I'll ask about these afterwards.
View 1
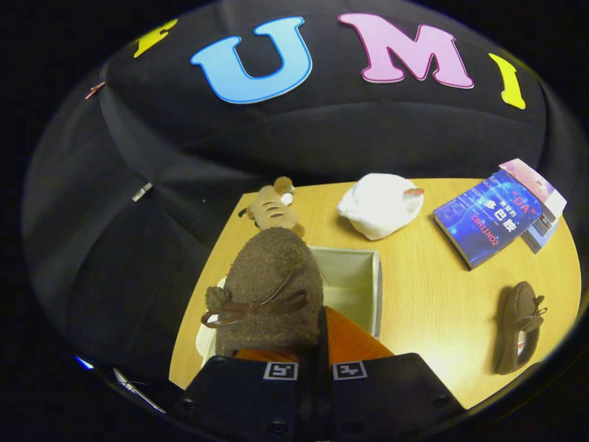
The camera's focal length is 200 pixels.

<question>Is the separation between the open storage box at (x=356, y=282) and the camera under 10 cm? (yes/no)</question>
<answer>No.</answer>
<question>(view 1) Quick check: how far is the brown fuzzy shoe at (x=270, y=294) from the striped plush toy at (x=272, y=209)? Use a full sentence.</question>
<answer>The distance separating the brown fuzzy shoe at (x=270, y=294) and the striped plush toy at (x=272, y=209) is roughly 41.0 cm.</answer>
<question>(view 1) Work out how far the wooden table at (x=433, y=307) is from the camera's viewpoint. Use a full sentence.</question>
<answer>By my estimate, the wooden table at (x=433, y=307) is 26.7 cm from the camera.</answer>
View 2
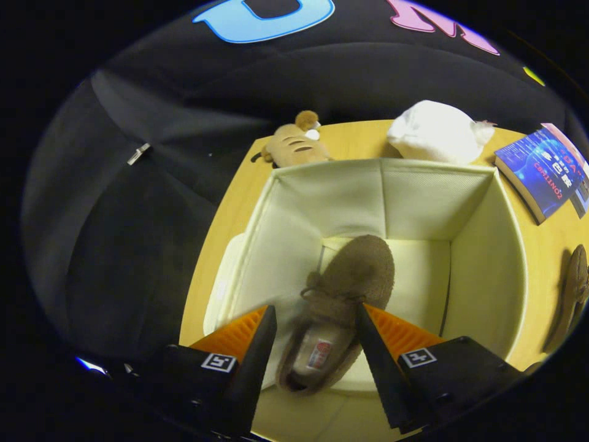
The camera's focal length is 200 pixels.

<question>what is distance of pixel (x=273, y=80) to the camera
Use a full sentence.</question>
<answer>In camera coordinates, pixel (x=273, y=80) has a depth of 40.9 cm.</answer>
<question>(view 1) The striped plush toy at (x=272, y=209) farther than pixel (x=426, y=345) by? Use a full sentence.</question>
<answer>The depth gap between pixel (x=426, y=345) and the farther striped plush toy at (x=272, y=209) is 29.4 cm.</answer>
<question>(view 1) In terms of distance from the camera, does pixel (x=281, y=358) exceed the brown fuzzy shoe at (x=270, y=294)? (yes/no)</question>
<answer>No.</answer>
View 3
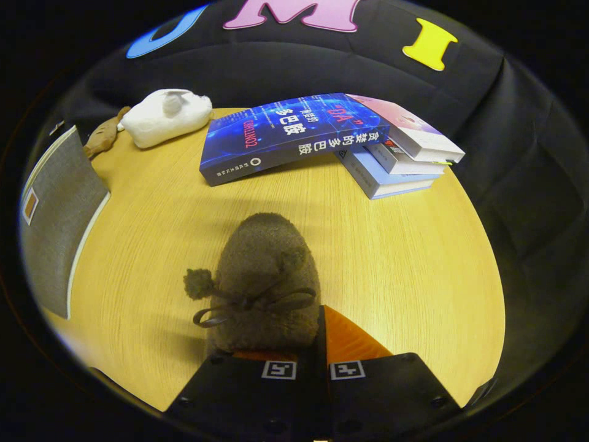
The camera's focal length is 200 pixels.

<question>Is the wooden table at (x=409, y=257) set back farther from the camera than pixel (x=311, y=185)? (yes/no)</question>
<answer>No.</answer>
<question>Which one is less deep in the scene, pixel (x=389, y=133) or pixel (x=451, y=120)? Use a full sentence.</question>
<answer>Between pixel (x=389, y=133) and pixel (x=451, y=120), the one more in the foreground is pixel (x=389, y=133).</answer>
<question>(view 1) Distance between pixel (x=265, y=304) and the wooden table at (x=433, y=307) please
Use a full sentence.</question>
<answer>Measured point to point, pixel (x=265, y=304) and the wooden table at (x=433, y=307) are 32.9 cm apart.</answer>
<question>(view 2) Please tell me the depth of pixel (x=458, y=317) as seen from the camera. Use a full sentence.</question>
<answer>The depth of pixel (x=458, y=317) is 13.1 cm.</answer>
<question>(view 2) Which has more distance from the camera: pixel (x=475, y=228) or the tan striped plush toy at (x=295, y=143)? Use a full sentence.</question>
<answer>Comparing how far the tan striped plush toy at (x=295, y=143) and pixel (x=475, y=228) are from the camera, the farther is the tan striped plush toy at (x=295, y=143).</answer>
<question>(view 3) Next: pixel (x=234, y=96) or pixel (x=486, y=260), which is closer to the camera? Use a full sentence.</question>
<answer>In the depth comparison of pixel (x=234, y=96) and pixel (x=486, y=260), the closer one is pixel (x=486, y=260).</answer>
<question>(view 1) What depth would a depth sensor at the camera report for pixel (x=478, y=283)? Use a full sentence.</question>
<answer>Along the camera's viewing axis, pixel (x=478, y=283) is 24.7 cm out.</answer>
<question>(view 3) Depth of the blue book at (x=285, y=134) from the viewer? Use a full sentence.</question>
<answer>The estimated depth of the blue book at (x=285, y=134) from the camera is 24.3 cm.</answer>
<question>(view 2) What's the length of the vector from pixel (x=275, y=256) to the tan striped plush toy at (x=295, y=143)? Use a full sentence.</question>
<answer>A straight line from pixel (x=275, y=256) to the tan striped plush toy at (x=295, y=143) would be 29.8 cm long.</answer>
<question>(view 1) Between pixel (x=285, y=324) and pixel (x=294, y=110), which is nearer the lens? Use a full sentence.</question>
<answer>Between pixel (x=285, y=324) and pixel (x=294, y=110), the nearer to the camera turns out to be pixel (x=285, y=324).</answer>
